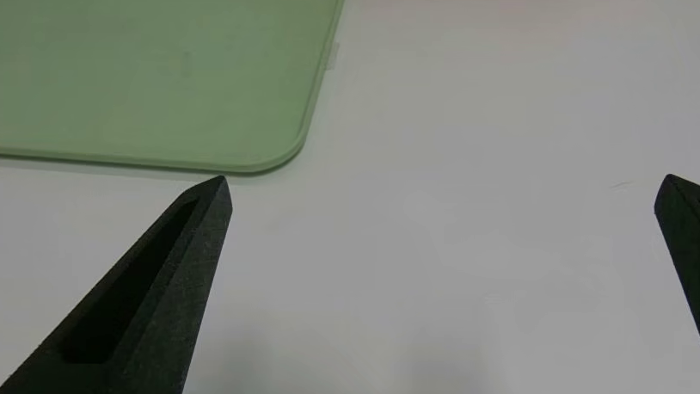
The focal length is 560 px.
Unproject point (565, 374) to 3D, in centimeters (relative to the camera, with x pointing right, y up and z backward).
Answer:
(10.3, -8.5, -25.5)

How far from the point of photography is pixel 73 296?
11.88 inches

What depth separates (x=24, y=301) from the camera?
301 millimetres

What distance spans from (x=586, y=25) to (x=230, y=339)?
0.350m

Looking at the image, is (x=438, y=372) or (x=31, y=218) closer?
(x=438, y=372)

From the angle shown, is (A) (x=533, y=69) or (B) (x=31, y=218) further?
(A) (x=533, y=69)

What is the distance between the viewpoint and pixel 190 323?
9.9 centimetres

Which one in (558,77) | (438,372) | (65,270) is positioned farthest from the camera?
(558,77)

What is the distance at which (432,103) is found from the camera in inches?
14.92

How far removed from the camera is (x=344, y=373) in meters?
0.264

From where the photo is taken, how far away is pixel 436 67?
403mm

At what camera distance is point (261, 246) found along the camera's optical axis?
314 millimetres

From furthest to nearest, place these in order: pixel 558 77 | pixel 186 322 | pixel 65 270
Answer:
1. pixel 558 77
2. pixel 65 270
3. pixel 186 322

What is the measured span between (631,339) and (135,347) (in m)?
0.256

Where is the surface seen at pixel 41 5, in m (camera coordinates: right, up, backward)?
(-0.246, 0.153, -0.472)

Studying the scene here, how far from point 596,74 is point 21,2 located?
1.495 feet

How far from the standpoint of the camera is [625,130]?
353 millimetres

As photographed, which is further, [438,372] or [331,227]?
[331,227]

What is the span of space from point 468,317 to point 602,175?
0.132 meters

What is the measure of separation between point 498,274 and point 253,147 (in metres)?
0.172

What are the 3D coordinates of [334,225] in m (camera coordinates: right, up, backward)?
(-0.008, -0.017, -0.319)

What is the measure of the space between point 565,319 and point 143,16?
0.385 meters

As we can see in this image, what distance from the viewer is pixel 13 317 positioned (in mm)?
296
